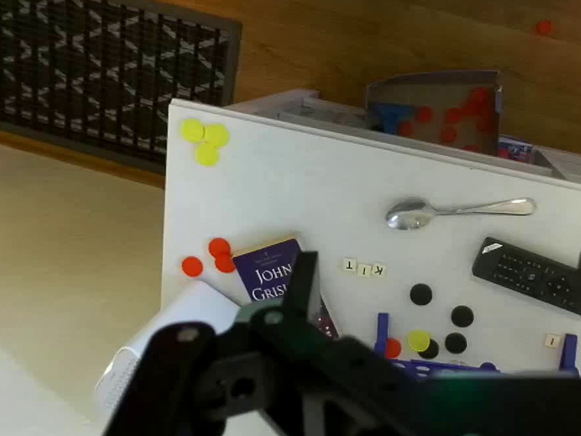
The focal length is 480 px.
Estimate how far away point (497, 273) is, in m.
0.632
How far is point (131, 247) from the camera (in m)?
1.091
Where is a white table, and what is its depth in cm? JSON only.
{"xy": [305, 181], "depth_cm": 66.0}
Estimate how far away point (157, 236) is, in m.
1.158
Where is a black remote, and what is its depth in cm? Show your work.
Position in the image: (527, 275)
Edges: (521, 293), (536, 254)
Span in pixels = sqrt((536 - 521)^2 + (293 - 254)^2) = 42 px
True span: about 5.7 cm
Distance from the camera = focal length * true span / span in pixels = 480 * 5.7 / 42 = 65.1 cm
